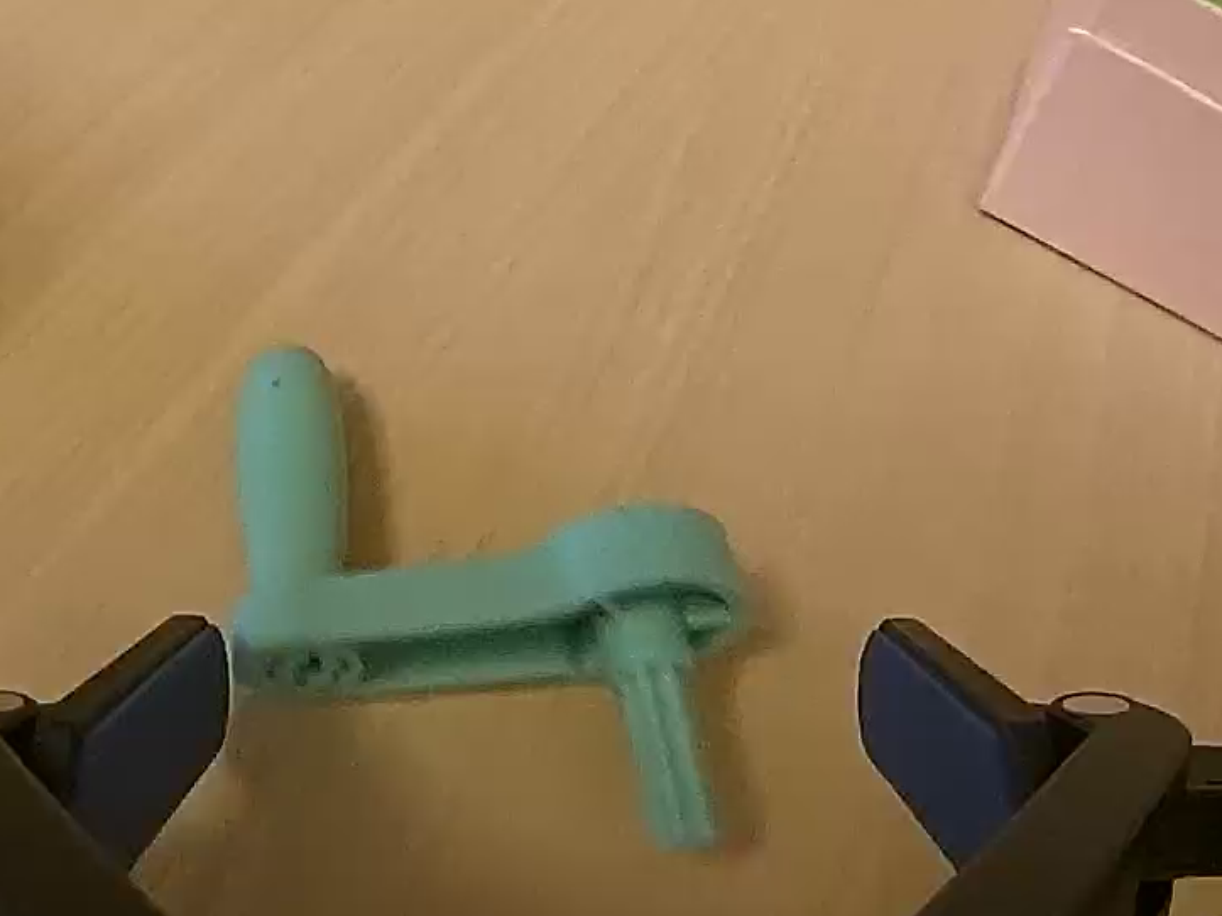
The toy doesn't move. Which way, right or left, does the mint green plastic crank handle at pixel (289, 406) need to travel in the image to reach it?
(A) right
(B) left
A
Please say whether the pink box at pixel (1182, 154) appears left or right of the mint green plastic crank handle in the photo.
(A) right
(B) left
A
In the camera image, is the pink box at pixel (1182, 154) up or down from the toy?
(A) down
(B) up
B
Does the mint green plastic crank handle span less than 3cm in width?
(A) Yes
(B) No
A
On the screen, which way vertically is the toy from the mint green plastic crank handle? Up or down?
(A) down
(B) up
A
